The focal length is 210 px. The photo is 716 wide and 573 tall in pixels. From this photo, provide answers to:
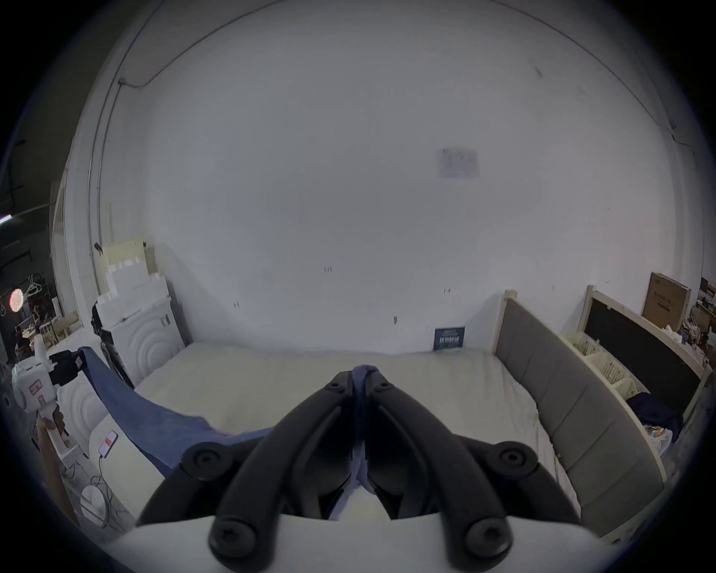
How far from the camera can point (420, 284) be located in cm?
103.9

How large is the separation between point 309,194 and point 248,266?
1.778 feet

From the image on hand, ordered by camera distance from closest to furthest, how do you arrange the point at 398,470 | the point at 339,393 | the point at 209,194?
the point at 398,470, the point at 339,393, the point at 209,194

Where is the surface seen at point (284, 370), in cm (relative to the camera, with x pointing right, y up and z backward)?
(-37.6, -43.0, -98.9)

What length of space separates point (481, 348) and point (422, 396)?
56.6 cm

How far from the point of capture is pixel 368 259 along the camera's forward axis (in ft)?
3.407

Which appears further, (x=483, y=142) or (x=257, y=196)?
(x=257, y=196)

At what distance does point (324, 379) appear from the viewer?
93.9 cm

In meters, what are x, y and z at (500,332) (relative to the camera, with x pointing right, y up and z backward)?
(0.757, -0.240, -0.942)

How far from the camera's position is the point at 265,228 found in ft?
3.459

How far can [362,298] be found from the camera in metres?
1.099

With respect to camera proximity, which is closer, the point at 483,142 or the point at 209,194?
the point at 483,142

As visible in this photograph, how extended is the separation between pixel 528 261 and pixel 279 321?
1481 millimetres

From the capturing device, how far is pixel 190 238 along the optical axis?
3.710 feet

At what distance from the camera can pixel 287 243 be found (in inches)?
41.91

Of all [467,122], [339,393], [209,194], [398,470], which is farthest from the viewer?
[209,194]

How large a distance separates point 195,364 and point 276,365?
1.759ft

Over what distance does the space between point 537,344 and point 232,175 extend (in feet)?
5.642

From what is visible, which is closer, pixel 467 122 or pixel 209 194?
pixel 467 122

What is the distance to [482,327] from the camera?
106.1cm

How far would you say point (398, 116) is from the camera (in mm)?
804

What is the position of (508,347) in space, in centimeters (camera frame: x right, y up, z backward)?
(73.1, -29.2, -83.3)

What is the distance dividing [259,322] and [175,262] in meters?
0.858
